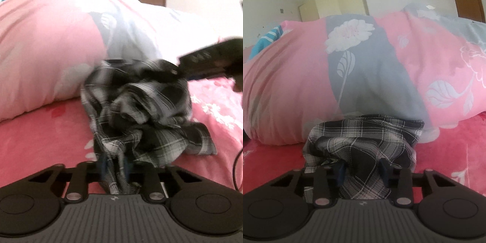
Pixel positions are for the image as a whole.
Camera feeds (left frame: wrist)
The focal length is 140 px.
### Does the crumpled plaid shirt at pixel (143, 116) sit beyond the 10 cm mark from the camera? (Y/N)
Y

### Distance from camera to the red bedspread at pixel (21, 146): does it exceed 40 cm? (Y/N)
N

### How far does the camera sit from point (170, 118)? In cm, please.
17.7 cm

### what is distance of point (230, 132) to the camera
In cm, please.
23.0 cm

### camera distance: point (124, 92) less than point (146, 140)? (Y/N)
N

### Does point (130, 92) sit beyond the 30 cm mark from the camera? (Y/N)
N

